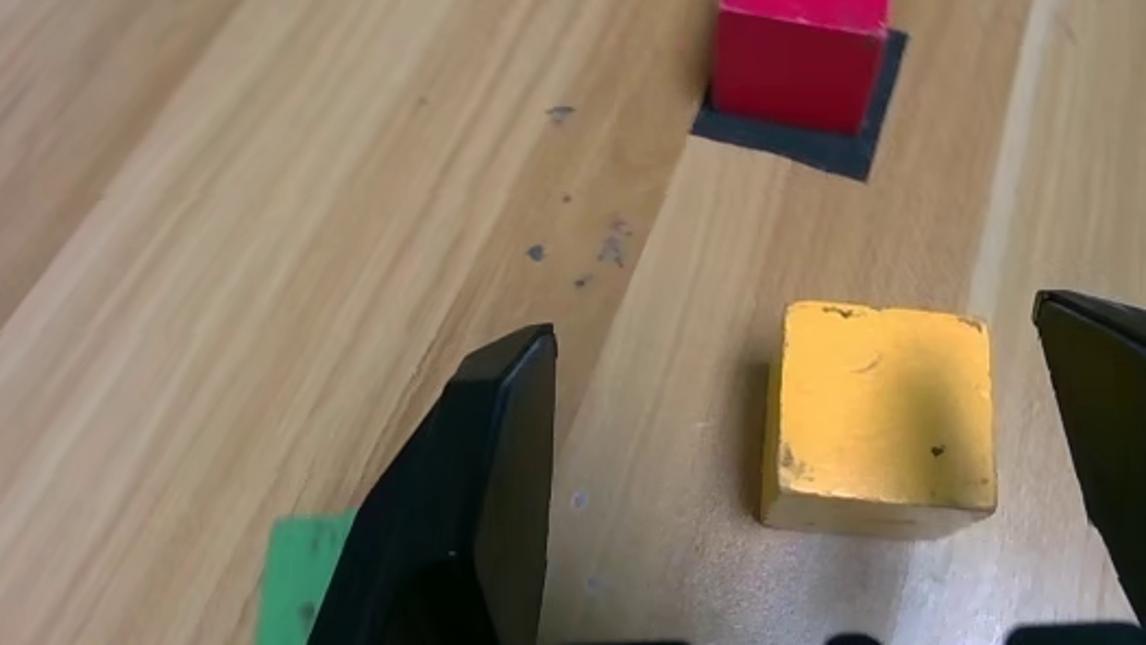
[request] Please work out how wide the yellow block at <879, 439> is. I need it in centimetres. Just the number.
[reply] 4.1
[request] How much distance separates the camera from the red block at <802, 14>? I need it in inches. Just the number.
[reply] 7.8
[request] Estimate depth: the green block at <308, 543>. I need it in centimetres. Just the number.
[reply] 14.4
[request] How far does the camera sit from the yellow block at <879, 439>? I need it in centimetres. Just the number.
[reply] 15.6
